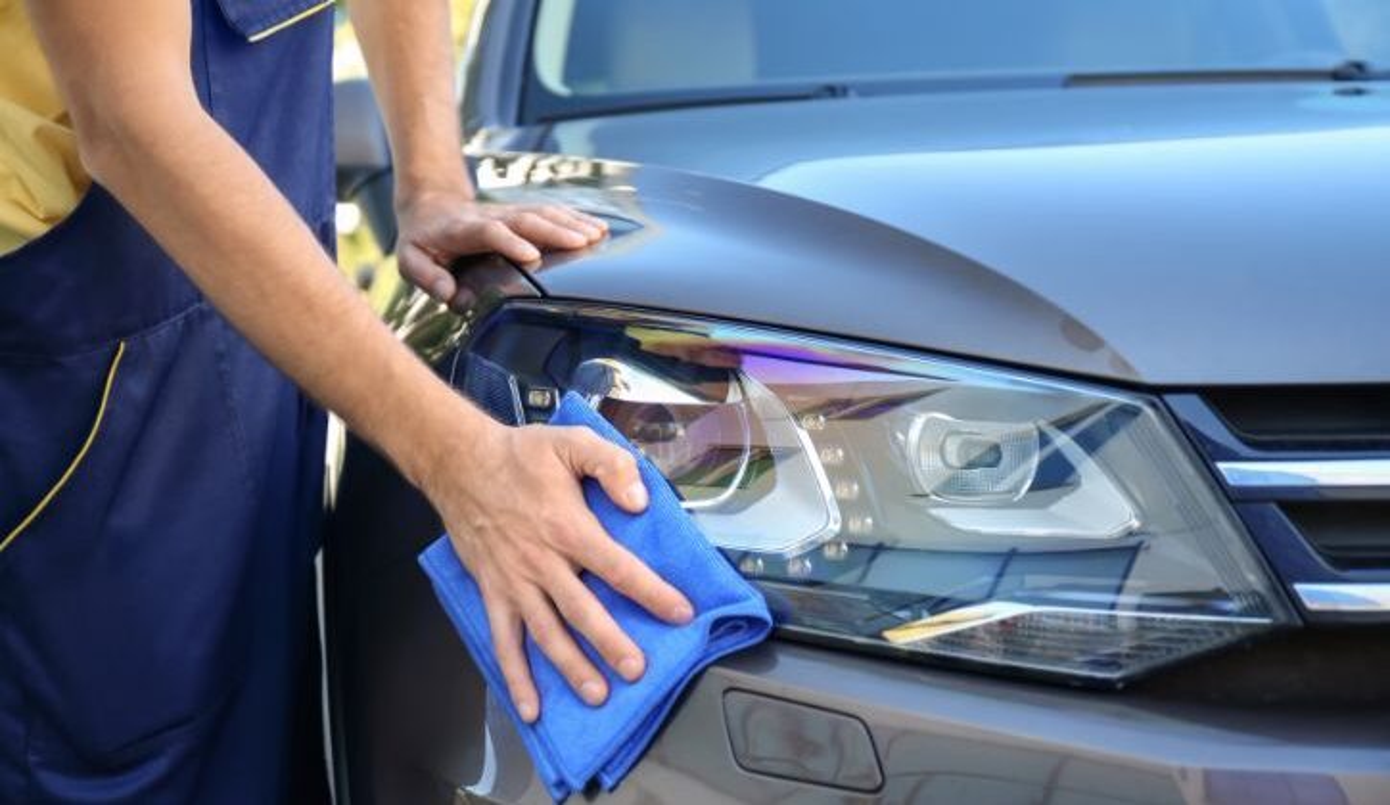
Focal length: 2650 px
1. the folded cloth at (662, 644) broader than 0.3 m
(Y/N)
N
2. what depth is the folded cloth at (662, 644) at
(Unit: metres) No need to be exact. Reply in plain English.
I'd estimate 1.7 m.
